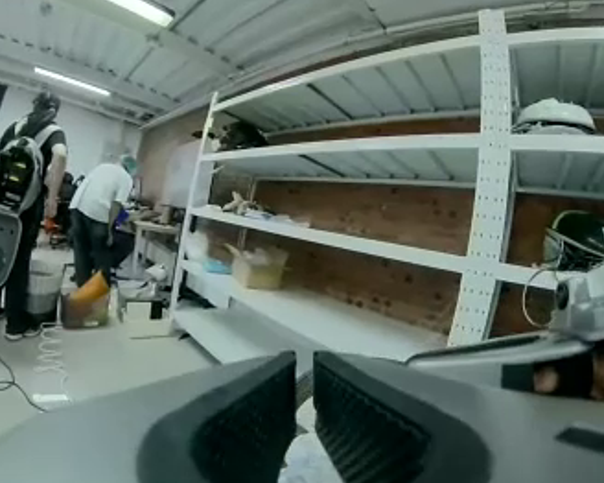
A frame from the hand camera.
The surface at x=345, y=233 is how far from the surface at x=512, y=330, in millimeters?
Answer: 1164 millimeters.
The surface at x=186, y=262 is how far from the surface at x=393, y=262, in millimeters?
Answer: 1446 millimeters.
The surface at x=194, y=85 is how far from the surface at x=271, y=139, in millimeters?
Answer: 2471 millimeters.
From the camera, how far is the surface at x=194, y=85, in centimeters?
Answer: 378.9 centimeters.
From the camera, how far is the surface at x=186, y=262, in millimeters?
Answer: 1981 millimeters.
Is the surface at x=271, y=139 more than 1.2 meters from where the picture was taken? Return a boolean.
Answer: True
